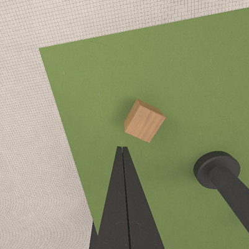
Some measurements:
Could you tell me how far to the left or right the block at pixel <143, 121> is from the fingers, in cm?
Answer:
Right: 4.0 cm.
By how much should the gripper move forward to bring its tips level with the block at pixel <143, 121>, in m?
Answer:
0.085 m.
